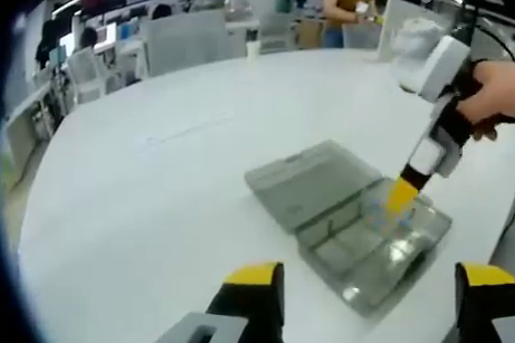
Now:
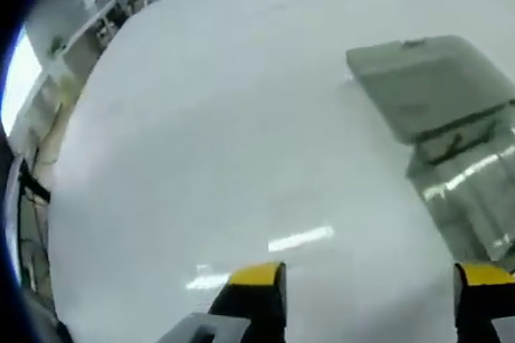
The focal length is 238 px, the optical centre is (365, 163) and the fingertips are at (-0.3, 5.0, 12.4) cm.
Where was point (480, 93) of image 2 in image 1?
[347, 183]
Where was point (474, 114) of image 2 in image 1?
[339, 202]
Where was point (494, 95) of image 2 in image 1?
[358, 182]
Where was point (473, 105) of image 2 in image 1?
[341, 195]
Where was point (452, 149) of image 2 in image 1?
[331, 230]
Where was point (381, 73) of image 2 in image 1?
[271, 185]
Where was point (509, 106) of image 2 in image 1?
[369, 188]
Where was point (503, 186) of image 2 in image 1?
[377, 248]
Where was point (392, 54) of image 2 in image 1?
[278, 169]
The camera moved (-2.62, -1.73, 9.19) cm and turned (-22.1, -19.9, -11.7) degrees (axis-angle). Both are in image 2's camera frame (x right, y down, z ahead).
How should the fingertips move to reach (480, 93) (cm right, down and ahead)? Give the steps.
Same point in image 1: (347, 183)
Lens distortion: too large to triangulate
Depth by eye ≈ 22.6 cm
Right of the camera ≈ 12.3 cm
Down from the camera ≈ -7.5 cm
From the fingertips = (right, down, depth) - fingertips = (12.3, -7.5, 22.6) - (-0.3, 5.0, 12.4) = (12.6, -12.5, 10.2) cm
Would closing now pinch that exact spot? no
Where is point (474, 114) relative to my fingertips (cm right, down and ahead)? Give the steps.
Same point in image 1: (339, 202)
Lens distortion: too large to triangulate
Depth by eye ≈ 19.2 cm
Right of the camera ≈ 9.6 cm
Down from the camera ≈ -4.3 cm
From the fingertips = (right, down, depth) - fingertips = (9.6, -4.3, 19.2) - (-0.3, 5.0, 12.4) = (9.9, -9.3, 6.8) cm
Would closing now pinch that exact spot? no
